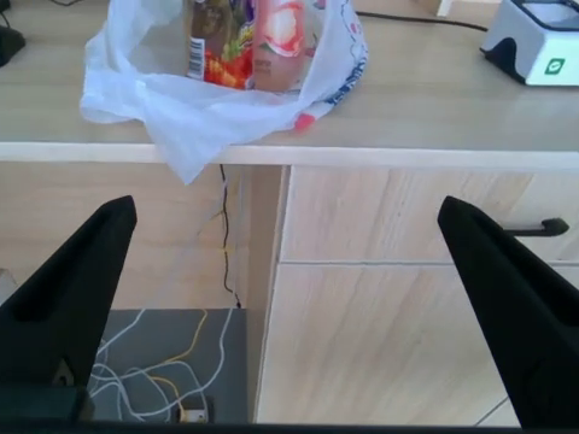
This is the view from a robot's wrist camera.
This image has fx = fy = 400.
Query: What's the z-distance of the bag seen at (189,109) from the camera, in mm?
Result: 278
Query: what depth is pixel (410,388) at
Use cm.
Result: 68.0
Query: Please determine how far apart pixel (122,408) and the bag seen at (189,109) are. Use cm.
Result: 99.5
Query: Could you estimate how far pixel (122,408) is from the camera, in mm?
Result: 998
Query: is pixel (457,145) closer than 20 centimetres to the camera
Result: Nope.
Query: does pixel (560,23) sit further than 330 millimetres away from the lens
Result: Yep.
